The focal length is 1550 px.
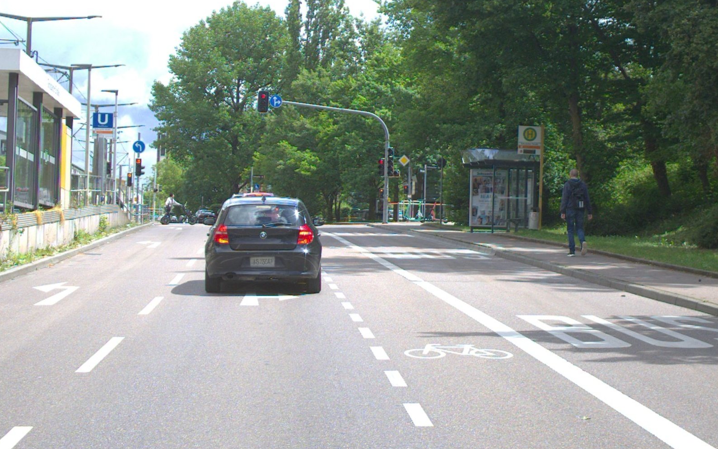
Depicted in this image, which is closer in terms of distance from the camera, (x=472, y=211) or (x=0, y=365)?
(x=0, y=365)

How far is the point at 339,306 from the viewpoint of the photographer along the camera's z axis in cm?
2045

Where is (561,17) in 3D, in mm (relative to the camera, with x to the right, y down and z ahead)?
(7095, -7194, 54082)

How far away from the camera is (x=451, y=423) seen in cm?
1018

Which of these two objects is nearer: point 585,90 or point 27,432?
point 27,432

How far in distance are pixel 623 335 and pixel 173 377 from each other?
5.94 meters

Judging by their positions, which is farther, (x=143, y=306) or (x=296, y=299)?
(x=296, y=299)

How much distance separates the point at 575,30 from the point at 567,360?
111 ft

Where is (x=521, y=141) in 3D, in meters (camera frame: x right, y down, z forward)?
(6.37, -3.22, 60.62)

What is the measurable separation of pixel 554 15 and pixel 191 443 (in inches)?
1436

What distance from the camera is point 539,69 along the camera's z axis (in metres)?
46.1

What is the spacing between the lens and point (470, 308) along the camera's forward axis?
66.1 feet

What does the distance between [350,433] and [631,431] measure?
1813mm

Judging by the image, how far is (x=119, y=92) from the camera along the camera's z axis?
54332mm

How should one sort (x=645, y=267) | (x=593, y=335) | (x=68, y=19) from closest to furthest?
(x=593, y=335)
(x=645, y=267)
(x=68, y=19)

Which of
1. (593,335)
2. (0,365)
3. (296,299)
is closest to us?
(0,365)

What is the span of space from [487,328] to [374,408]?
6646 millimetres

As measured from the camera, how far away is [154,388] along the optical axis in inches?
467

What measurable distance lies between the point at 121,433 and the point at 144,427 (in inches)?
9.6

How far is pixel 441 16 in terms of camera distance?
47037mm

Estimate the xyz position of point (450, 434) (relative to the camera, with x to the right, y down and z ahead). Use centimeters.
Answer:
(58, 132, 982)

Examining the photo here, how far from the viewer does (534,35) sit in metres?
45.6

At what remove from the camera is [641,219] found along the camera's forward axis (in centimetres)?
4908
